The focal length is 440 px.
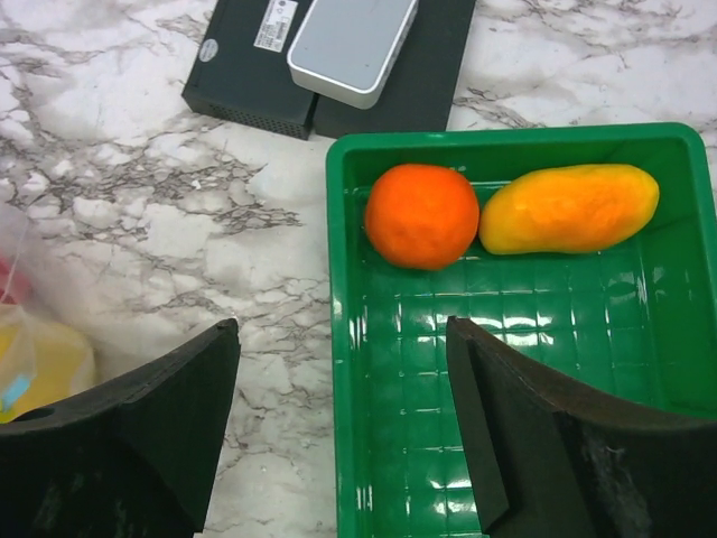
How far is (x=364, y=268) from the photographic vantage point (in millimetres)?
333

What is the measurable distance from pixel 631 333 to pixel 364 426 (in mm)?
209

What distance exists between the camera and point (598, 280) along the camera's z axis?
0.329 meters

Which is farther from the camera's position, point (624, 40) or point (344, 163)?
point (624, 40)

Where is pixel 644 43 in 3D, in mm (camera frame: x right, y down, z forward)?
(237, -192, 363)

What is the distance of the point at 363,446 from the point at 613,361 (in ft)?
0.632

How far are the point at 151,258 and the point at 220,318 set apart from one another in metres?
0.073

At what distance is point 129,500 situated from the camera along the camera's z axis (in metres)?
0.078

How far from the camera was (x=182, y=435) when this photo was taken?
0.328ft

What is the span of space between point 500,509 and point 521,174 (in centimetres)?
27.6

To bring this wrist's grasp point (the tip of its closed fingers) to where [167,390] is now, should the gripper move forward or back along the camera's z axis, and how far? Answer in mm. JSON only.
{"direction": "back", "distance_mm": 56}

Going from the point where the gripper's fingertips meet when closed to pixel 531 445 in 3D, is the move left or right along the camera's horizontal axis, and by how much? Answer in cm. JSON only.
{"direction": "right", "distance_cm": 3.6}

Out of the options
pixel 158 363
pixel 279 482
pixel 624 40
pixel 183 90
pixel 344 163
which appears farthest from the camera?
pixel 624 40

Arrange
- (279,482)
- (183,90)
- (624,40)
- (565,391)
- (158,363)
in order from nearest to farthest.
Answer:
(565,391) < (158,363) < (279,482) < (183,90) < (624,40)

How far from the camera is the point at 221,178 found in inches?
13.76

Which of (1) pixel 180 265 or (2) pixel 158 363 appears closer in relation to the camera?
(2) pixel 158 363

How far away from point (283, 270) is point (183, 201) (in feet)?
0.326

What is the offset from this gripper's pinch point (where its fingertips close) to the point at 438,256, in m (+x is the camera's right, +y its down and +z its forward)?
(0.054, -0.030, 0.128)

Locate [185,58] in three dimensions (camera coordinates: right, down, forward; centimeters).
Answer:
(-14.9, -18.0, 36.6)

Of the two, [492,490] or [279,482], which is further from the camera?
[279,482]

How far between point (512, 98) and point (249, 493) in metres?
0.366

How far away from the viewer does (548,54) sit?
36.2 centimetres

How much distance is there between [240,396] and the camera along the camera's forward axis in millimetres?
323

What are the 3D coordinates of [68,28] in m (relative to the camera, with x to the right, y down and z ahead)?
(-0.252, -0.209, 0.373)

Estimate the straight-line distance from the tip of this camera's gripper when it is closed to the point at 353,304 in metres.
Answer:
0.145

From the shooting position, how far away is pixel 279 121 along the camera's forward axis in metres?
0.332

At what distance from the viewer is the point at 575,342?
323 millimetres
